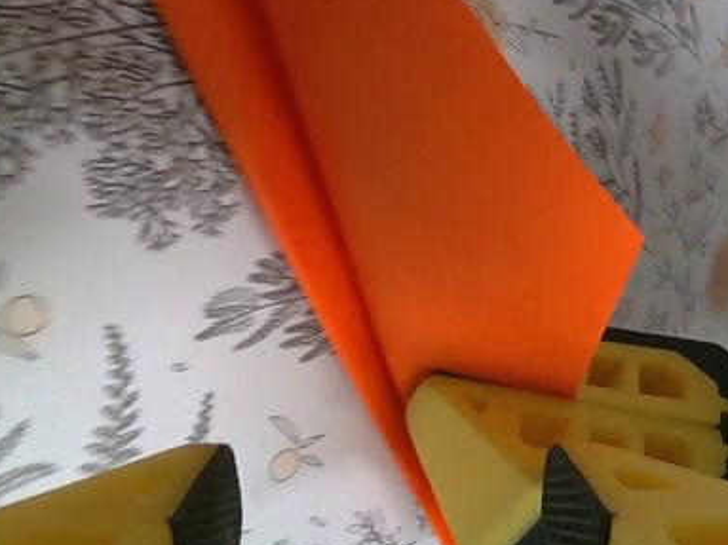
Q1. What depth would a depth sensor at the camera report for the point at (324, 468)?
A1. About 18.7 centimetres.

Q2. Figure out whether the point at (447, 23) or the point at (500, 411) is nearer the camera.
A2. The point at (447, 23).

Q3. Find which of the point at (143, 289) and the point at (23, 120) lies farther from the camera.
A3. The point at (143, 289).

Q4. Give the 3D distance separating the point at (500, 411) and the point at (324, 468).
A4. About 5.2 centimetres.

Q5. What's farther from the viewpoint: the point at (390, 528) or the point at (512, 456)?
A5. The point at (390, 528).

